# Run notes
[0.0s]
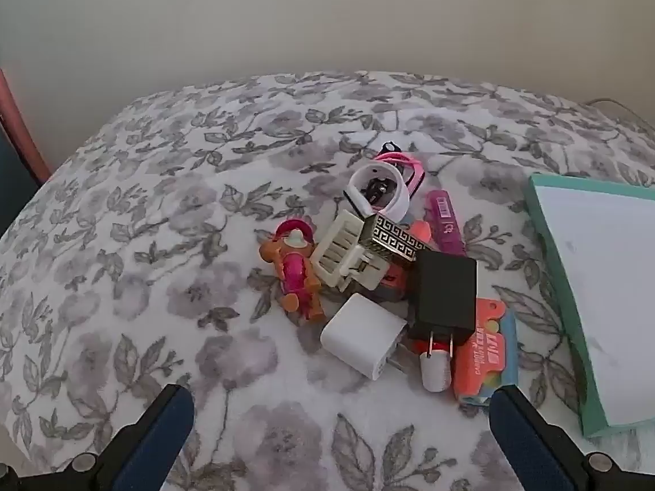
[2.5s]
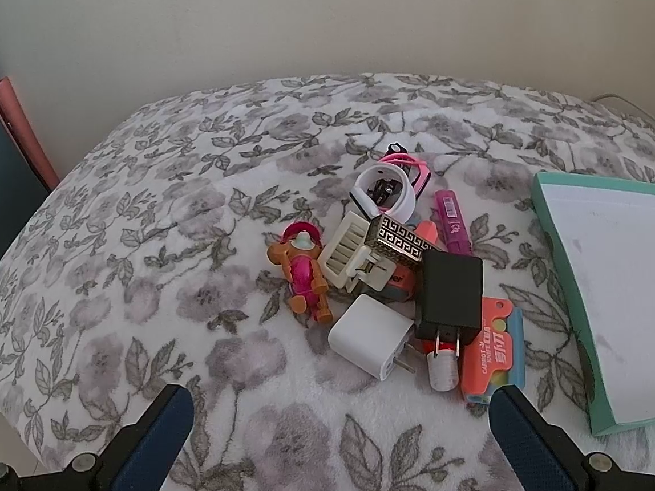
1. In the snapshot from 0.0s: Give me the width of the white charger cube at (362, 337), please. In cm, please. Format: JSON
{"estimate_cm": 4.4}
